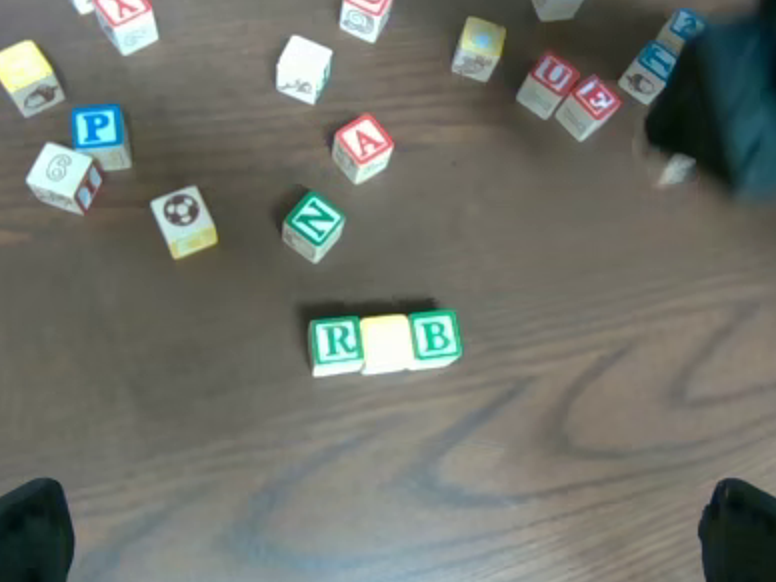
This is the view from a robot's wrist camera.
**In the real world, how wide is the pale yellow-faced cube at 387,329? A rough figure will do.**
31 mm.

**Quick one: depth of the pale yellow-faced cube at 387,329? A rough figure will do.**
397 mm.

